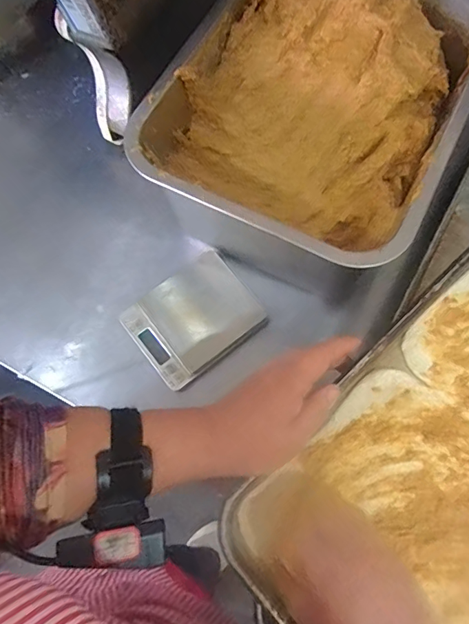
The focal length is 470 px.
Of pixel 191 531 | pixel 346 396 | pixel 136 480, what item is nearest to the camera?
pixel 136 480

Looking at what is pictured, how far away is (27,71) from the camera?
24.99 inches

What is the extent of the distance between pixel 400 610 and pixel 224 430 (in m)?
0.15

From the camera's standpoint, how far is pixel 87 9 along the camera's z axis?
1.265 feet

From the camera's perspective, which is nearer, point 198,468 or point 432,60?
point 198,468

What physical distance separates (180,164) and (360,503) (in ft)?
1.16

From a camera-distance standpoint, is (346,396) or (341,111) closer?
(346,396)

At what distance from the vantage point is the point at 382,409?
0.39 m

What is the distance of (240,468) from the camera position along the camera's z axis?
13.39 inches

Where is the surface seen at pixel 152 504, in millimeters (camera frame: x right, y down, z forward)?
(-179, 426, 1075)

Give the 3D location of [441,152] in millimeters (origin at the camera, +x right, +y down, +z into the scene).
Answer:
(178, -137, 394)

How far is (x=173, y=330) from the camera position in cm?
50.1

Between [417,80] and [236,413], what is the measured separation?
0.38 metres

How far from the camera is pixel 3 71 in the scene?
640 millimetres

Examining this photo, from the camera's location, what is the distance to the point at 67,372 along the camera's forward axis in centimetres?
51.2

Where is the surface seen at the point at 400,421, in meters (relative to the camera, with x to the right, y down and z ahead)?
(0.136, 0.089, 0.382)

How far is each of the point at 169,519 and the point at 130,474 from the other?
87.3 cm

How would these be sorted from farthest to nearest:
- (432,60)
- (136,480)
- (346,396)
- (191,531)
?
(191,531) > (432,60) > (346,396) > (136,480)

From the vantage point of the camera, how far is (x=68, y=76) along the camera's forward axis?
0.62 m

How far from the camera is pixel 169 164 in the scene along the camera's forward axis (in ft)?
1.57

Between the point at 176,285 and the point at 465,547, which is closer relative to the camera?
the point at 465,547

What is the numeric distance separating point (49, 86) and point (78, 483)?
0.54 meters

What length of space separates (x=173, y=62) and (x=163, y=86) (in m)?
0.03
